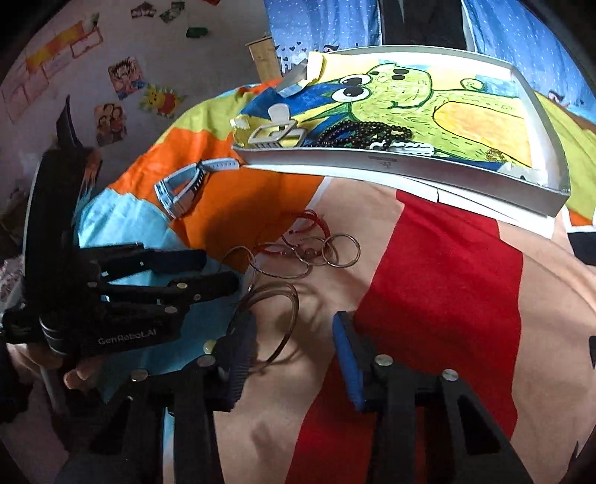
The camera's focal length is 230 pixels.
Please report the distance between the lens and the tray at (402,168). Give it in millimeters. 159 mm, roughly.
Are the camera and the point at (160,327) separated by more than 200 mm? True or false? False
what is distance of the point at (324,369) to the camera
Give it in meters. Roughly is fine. About 0.11 m from the camera.
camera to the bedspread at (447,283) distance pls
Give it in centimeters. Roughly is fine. It's roughly 13 cm from the lens.
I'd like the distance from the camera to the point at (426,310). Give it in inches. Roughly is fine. Roughly 5 in.
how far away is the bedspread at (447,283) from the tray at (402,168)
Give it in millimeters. Roughly 96 mm in a straight line.
